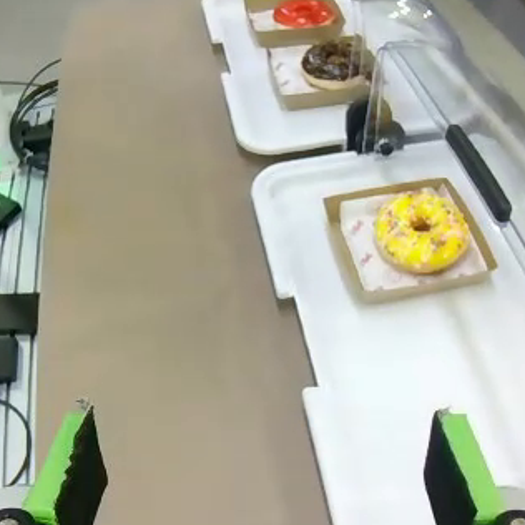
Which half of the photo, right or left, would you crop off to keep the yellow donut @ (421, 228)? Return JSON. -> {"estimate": "left"}
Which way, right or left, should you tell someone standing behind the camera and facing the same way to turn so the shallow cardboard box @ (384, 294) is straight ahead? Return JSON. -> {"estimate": "right"}
